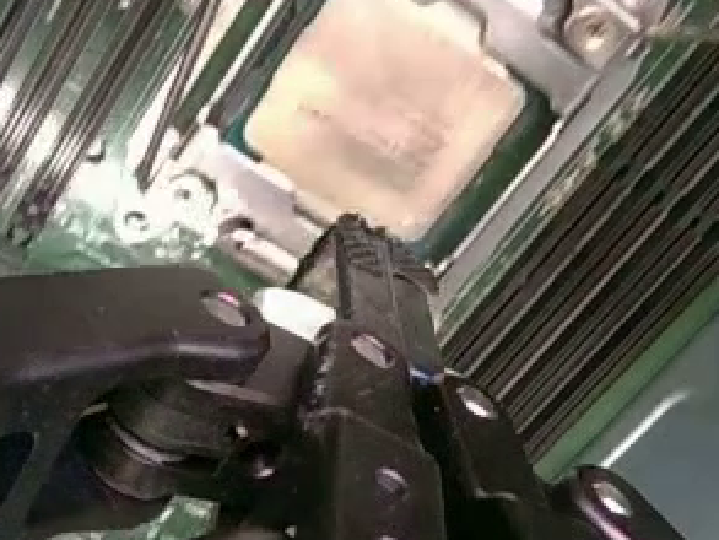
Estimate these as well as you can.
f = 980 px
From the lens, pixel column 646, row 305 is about 21.8 centimeters away.
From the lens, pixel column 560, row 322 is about 21.8 centimeters away.
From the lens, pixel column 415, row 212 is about 19.8 centimeters away.
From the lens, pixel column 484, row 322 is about 21.6 centimeters away.
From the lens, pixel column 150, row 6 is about 18.1 centimeters away.
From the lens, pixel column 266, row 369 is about 11.8 centimeters away.
